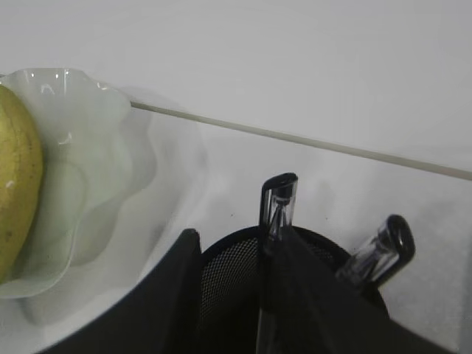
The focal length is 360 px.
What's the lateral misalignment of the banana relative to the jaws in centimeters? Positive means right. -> -17.5
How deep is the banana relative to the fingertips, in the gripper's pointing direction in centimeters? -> 19.0
